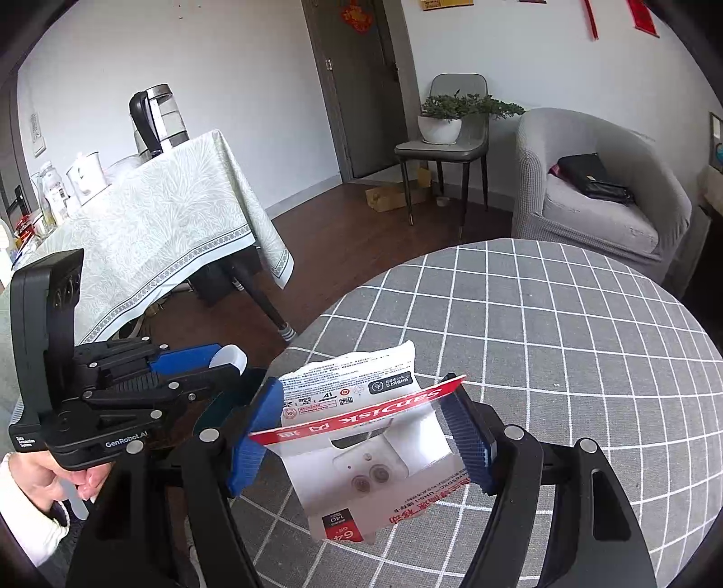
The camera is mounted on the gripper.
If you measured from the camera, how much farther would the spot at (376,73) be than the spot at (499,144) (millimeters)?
692 millimeters
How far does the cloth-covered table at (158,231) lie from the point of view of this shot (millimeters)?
459 millimeters
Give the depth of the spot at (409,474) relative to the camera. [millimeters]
105 millimeters
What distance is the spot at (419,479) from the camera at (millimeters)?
101 millimeters
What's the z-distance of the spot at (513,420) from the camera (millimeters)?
143 millimeters
